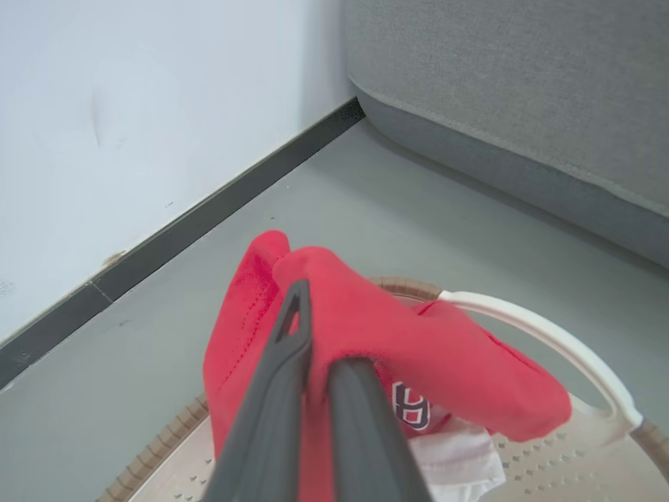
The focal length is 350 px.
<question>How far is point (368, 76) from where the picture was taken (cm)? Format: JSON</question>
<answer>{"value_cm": 41.5}</answer>
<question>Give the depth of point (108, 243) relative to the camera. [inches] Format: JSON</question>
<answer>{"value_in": 14.3}</answer>
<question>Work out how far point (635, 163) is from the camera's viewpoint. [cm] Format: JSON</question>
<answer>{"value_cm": 28.3}</answer>
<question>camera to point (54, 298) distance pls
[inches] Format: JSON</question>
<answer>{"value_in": 13.7}</answer>
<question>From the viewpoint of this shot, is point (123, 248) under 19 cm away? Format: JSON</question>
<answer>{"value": false}</answer>
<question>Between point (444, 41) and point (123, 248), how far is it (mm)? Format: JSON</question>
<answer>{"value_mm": 400}</answer>
